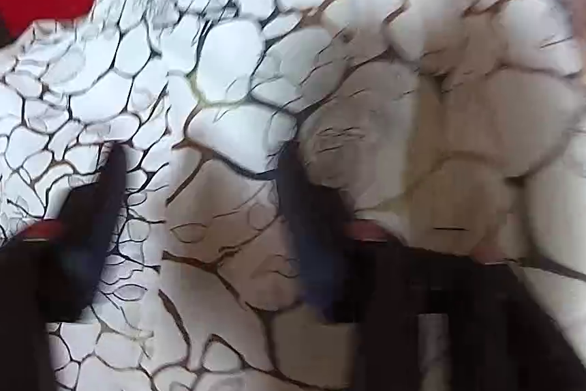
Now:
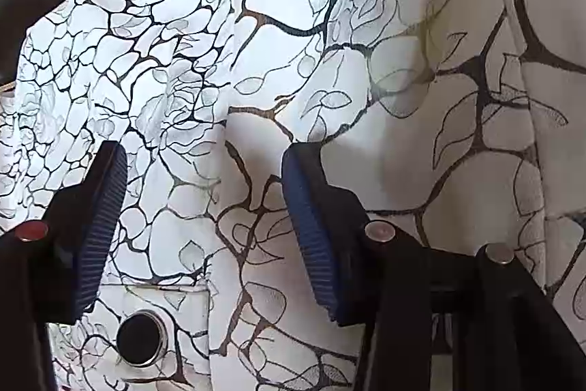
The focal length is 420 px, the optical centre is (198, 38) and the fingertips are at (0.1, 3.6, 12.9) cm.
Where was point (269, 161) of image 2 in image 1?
[214, 322]
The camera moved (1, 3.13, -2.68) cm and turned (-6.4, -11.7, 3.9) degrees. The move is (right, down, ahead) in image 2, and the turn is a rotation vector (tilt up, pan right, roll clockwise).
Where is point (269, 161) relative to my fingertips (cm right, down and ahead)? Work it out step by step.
Same point in image 1: (214, 322)
Lens distortion: too large to triangulate
Depth: about 14.3 cm
Right of the camera: about 2.5 cm
Down from the camera: about 4.4 cm
Offset = (right, down, depth) - fingertips = (2.5, 4.4, 14.3) - (0.1, 3.6, 12.9) = (2.4, 0.8, 1.4) cm
Would closing now pinch that exact spot? maybe
